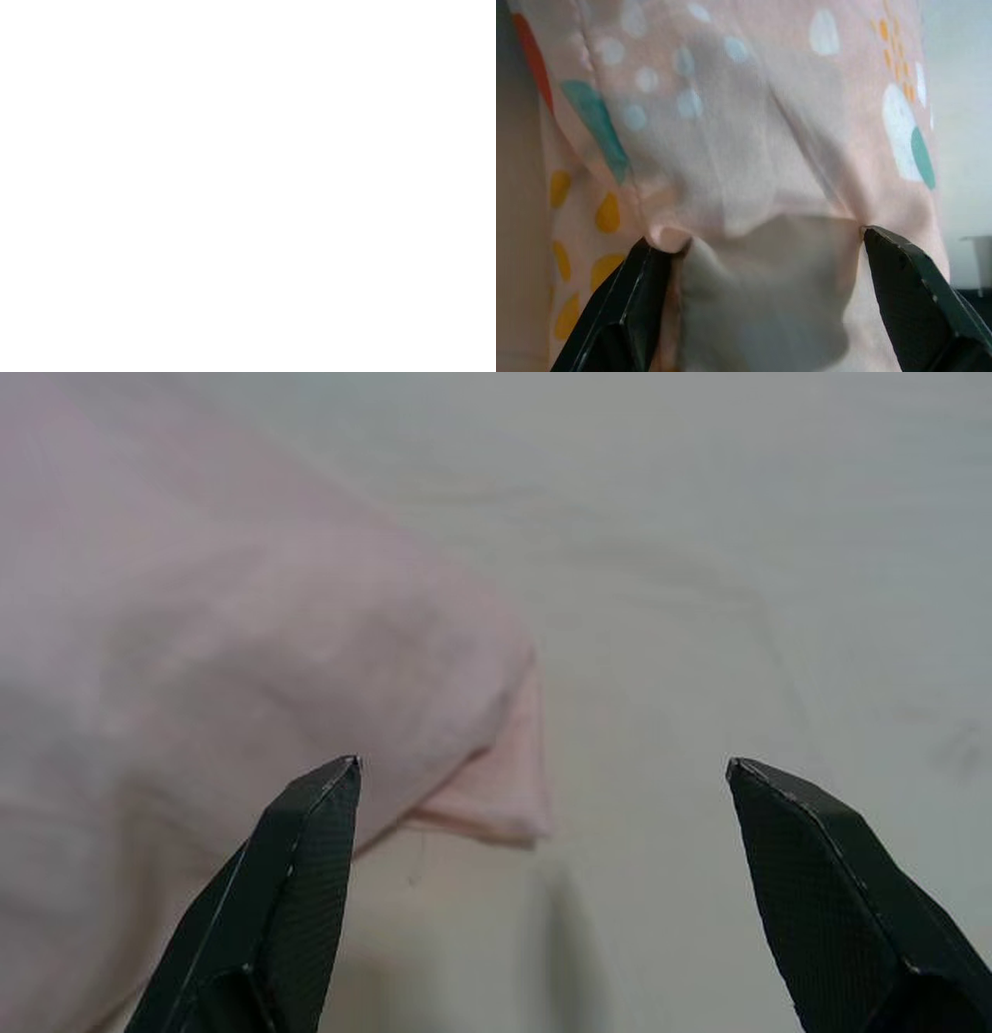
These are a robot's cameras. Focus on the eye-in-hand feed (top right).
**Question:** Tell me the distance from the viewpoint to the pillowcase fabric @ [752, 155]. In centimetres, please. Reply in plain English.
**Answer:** The pillowcase fabric @ [752, 155] sits 8.4 centimetres from the camera.

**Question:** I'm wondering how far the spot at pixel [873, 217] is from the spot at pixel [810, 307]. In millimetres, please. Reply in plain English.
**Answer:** Straight-line distance, the spot at pixel [810, 307] to the spot at pixel [873, 217]: 43 millimetres.

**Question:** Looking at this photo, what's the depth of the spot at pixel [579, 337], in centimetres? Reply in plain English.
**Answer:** The range from the camera to the spot at pixel [579, 337] is 6.4 centimetres.

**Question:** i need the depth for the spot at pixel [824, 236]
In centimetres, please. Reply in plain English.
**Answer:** The range from the camera to the spot at pixel [824, 236] is 10.6 centimetres.

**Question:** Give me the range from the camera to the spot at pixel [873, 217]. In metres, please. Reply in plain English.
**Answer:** Seen from the camera, the spot at pixel [873, 217] lies at a depth of 0.117 metres.

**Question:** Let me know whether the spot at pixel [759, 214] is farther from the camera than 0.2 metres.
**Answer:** No.

